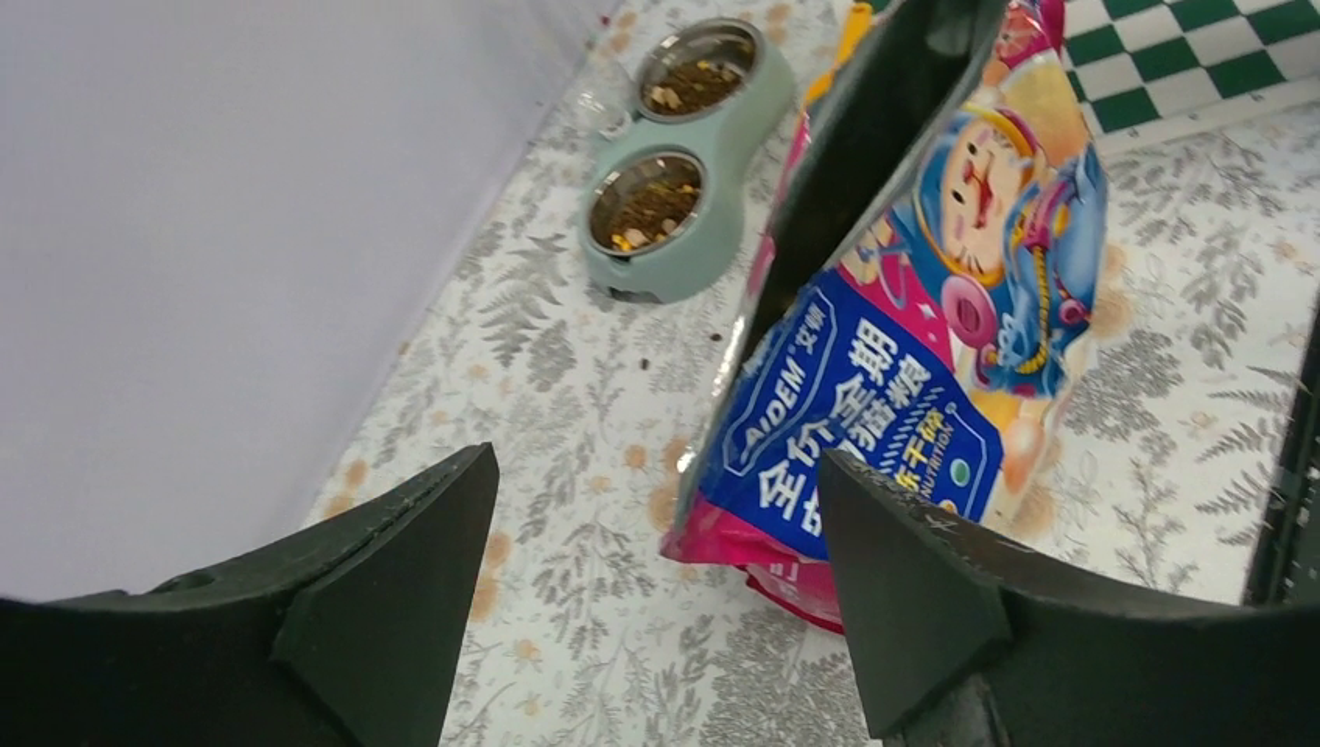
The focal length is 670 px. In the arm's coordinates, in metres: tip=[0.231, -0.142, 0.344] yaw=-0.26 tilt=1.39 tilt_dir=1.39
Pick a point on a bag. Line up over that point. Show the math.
Bag: pixel (905, 357)
Where the gripper would land: (872, 647)
Offset right in the image ≈ 0.056 m
Offset up in the image ≈ 0.079 m
Image right, in the arm's axes = (cos(yaw), sin(yaw)) = (cos(-0.26), sin(-0.26)) = (0.966, -0.257)
Image up, in the arm's axes = (-sin(yaw), cos(yaw)) = (0.257, 0.966)
Move = offset right × image right + offset up × image up = 0.056 × (0.966, -0.257) + 0.079 × (0.257, 0.966) = (0.074, 0.062) m
Target = tip + move = (0.231, -0.142) + (0.074, 0.062) = (0.305, -0.080) m
Length of the move = √(0.074² + 0.062²) = 0.097 m
Lined up already (within 0.02 m)? 0.097 ≥ 0.02, so no
